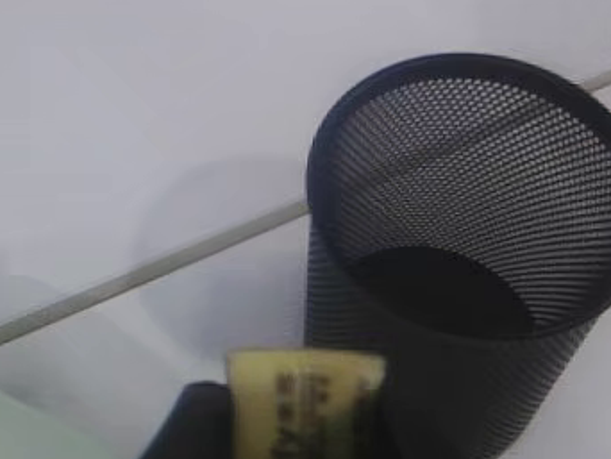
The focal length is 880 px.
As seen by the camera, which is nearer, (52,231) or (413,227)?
(413,227)

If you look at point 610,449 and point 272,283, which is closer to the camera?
point 610,449

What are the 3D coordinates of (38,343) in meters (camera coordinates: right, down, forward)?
(-0.090, 0.039, 0.296)

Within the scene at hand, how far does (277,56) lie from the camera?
37.2 cm

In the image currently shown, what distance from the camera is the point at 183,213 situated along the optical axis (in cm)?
32.7

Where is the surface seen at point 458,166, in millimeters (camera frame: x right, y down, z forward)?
(46, -19, 266)

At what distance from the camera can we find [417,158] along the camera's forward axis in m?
0.263

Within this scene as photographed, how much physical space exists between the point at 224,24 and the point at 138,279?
0.130m

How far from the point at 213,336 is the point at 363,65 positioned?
139 millimetres

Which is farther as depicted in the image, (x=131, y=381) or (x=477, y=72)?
(x=131, y=381)

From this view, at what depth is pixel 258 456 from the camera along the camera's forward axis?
0.356 ft

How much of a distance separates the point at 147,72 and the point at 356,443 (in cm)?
28.2

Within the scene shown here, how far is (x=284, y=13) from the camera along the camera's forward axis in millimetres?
385

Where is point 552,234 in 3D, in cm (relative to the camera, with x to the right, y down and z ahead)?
(7.3, 0.2, 26.3)

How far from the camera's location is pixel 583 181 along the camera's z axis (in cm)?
23.9

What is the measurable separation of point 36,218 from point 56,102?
0.185 ft

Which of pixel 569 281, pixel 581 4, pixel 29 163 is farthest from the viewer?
pixel 581 4

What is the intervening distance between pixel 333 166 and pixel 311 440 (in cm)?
12.9

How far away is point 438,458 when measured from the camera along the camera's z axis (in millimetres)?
96

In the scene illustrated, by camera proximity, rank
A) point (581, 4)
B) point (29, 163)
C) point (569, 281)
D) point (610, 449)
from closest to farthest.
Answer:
point (569, 281)
point (610, 449)
point (29, 163)
point (581, 4)

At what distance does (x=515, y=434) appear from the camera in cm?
27.5

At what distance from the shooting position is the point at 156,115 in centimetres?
35.2
